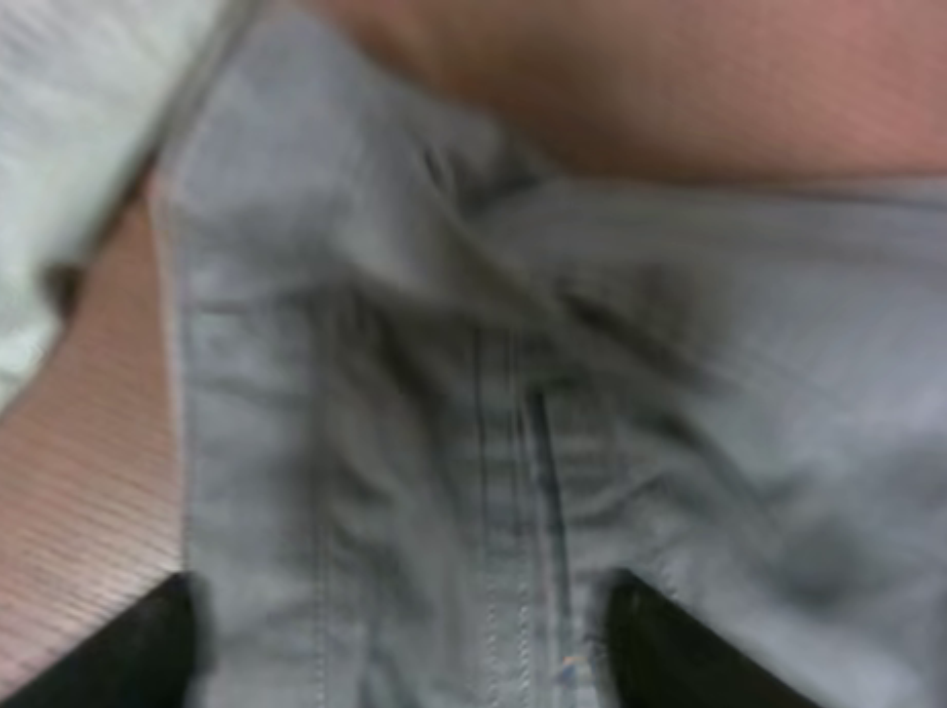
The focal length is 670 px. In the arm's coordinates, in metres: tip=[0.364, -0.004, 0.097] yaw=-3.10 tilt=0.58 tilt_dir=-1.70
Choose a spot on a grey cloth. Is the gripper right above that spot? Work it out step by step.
Grey cloth: at (547, 380)
Spot straight below the gripper: (365, 532)
Offset right in the picture ≈ 0.051 m
Offset up in the picture ≈ 0.041 m
Picture right, in the arm's axes = (cos(yaw), sin(yaw)) = (cos(-3.10), sin(-3.10)) = (-0.999, -0.042)
Picture up, in the arm's axes = (-sin(yaw), cos(yaw)) = (0.042, -0.999)
Move = offset right × picture right + offset up × picture up = 0.051 × (-0.999, -0.042) + 0.041 × (0.042, -0.999) = (-0.049, -0.043) m
Target = tip + move = (0.364, -0.004) + (-0.049, -0.043) = (0.315, -0.047) m
Distance to move = √((-0.049)² + (-0.043)²) = 0.065 m
Lined up (within 0.02 m)? 0.065 ≥ 0.02, so no
